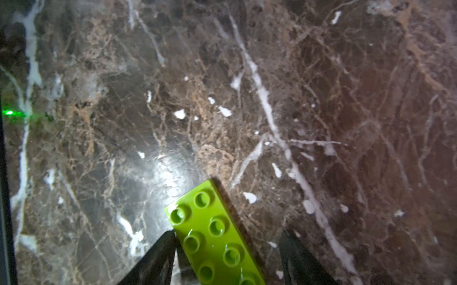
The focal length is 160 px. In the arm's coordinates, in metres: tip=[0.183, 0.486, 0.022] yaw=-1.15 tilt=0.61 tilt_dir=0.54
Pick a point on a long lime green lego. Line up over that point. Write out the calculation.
Long lime green lego: pixel (213, 244)
Spot straight below the gripper: (225, 238)
Offset right in the picture ≈ -0.006 m
Offset up in the picture ≈ -0.001 m
Picture right, in the arm's axes = (cos(yaw), sin(yaw)) = (cos(-1.15), sin(-1.15)) = (0.408, -0.913)
Picture up, in the arm's axes = (-sin(yaw), cos(yaw)) = (0.913, 0.408)
Move = offset right × picture right + offset up × picture up = -0.006 × (0.408, -0.913) + (-0.001) × (0.913, 0.408) = (-0.003, 0.005) m
New position = tip + move = (0.183, 0.486) + (-0.003, 0.005) = (0.180, 0.491) m
Length of the move = √((-0.003)² + 0.005²) = 0.006 m
Already lined up (within 0.02 m)? 0.006 < 0.02, so yes
